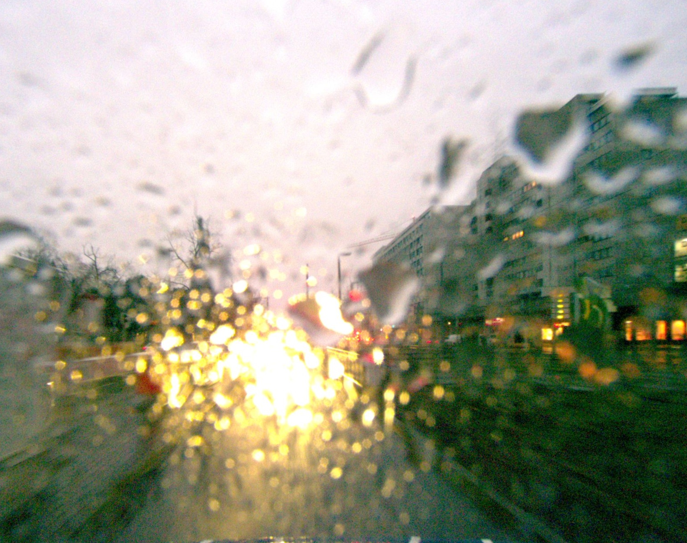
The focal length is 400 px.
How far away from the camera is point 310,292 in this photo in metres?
46.8

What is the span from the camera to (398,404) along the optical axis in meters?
9.04

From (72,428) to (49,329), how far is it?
4.31ft

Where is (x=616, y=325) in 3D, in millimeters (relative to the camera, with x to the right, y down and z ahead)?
(32980, 7272, 56066)

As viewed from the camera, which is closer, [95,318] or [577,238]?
[95,318]

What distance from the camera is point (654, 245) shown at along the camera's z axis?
2605 inches

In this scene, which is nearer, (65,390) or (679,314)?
(65,390)

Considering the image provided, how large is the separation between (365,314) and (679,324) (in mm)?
43013

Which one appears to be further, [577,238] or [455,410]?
[577,238]

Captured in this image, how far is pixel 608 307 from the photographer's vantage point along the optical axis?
1898 inches

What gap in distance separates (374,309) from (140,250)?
2907 inches

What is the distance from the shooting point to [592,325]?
165ft

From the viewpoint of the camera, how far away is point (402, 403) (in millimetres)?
9456

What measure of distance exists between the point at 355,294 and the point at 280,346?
6.18 metres

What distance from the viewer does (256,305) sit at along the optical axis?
76156 millimetres

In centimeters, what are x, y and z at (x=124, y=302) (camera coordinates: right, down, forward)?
(-350, 46, 593)

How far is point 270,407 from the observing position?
28.3ft

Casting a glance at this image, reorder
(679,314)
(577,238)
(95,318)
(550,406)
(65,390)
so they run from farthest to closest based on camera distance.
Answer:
(577,238), (679,314), (550,406), (95,318), (65,390)

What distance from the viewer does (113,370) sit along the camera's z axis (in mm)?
5559

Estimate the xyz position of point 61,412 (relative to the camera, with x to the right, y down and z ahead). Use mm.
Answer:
(-3504, 1700, 4299)

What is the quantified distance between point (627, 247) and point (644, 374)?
2184 inches

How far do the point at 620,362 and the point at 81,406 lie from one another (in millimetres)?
25276

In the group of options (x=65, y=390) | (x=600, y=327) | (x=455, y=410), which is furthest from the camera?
(x=600, y=327)
